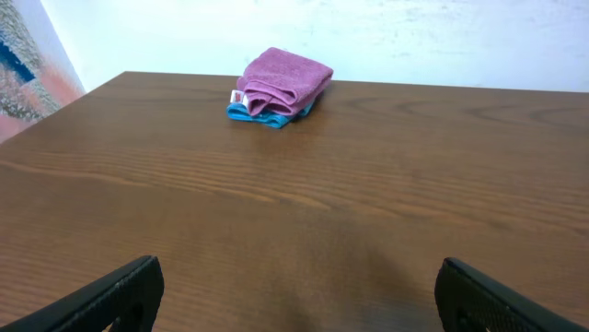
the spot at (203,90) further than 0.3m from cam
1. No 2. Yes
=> 2
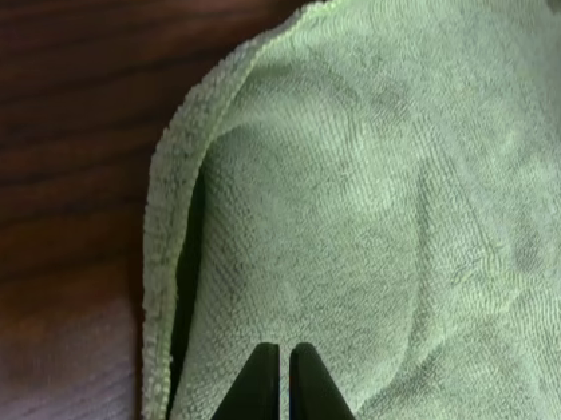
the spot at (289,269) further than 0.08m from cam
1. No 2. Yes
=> 2
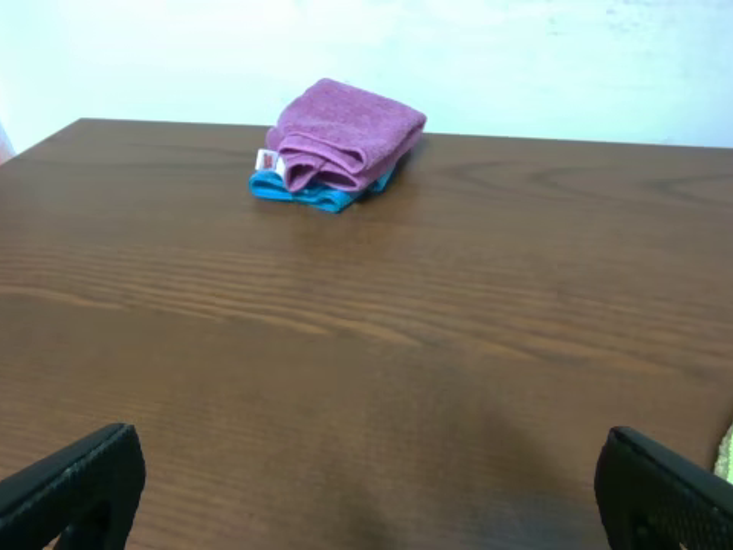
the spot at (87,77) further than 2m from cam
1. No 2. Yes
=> 1
